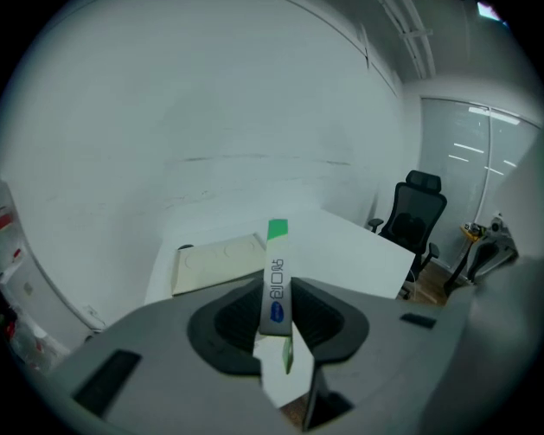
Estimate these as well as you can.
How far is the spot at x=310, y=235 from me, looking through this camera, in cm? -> approximately 51 cm
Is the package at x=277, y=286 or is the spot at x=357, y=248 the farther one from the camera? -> the spot at x=357, y=248
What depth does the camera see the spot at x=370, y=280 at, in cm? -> approximately 29 cm
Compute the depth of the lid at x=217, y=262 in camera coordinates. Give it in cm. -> approximately 27 cm
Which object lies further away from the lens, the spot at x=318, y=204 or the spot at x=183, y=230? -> the spot at x=318, y=204
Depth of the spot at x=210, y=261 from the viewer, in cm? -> approximately 27 cm
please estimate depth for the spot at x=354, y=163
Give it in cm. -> approximately 84 cm
